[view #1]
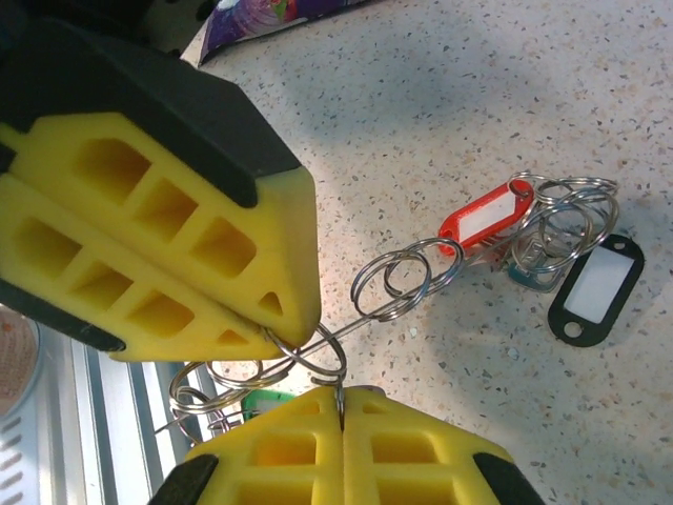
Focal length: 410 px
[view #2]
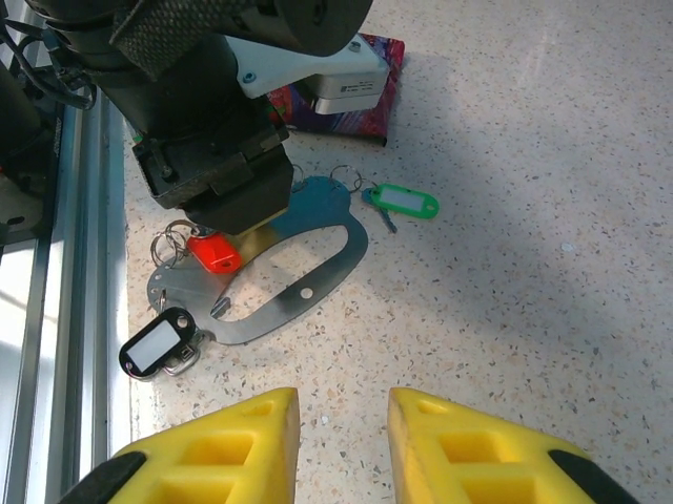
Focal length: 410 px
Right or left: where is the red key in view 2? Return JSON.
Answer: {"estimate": "left"}
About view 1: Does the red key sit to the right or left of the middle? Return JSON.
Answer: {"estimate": "right"}
